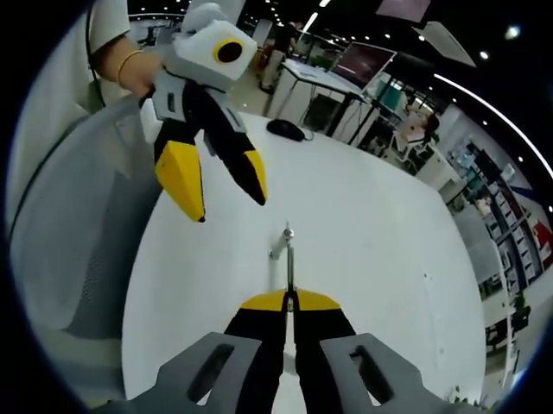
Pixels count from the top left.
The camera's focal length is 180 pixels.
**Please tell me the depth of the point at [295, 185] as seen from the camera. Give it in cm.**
Roughly 36.7 centimeters.

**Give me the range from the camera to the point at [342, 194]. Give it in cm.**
Roughly 40.6 centimeters.

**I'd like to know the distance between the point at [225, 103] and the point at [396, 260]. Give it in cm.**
Roughly 41.3 centimeters.

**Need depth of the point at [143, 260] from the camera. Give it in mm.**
Roughly 182 millimeters.

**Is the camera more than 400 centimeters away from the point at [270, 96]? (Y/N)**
N.

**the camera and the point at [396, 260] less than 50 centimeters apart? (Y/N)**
Y.

